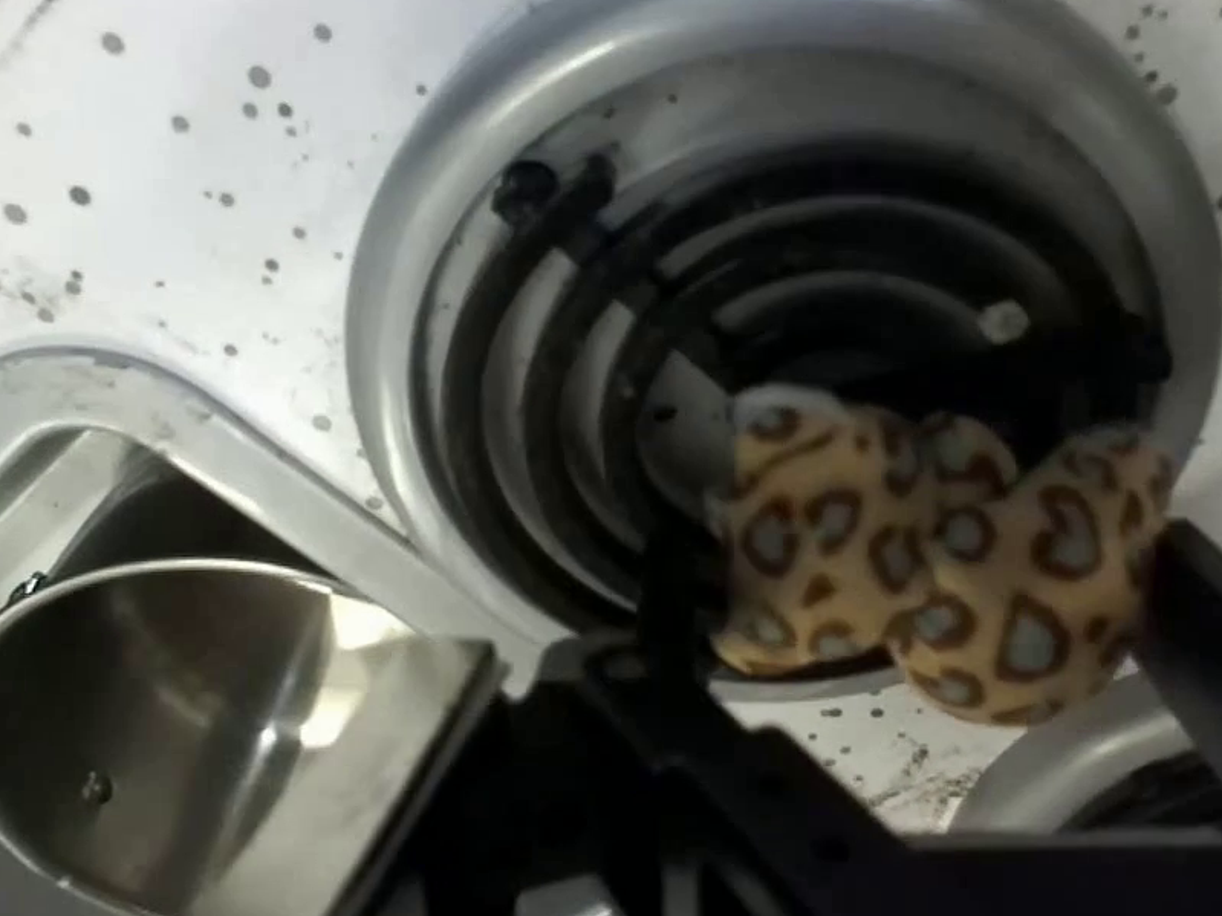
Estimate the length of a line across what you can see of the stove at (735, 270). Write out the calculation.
Real size ≈ 12.5 cm
Edges: (356, 410), (1162, 114)
Size in pixels = √((1162 − 356)² + (410 − 114)²) = 859 px
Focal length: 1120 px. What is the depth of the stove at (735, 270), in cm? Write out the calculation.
Depth = focal length × real size / size in pixels = 1120 × 12.5 / 859 = 16.3 cm
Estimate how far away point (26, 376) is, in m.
0.178
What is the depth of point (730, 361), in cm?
16.6
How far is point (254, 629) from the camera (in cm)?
29.8
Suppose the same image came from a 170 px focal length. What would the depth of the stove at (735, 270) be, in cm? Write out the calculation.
Depth = focal length × real size / size in pixels = 170 × 12.5 / 859 = 2.5 cm
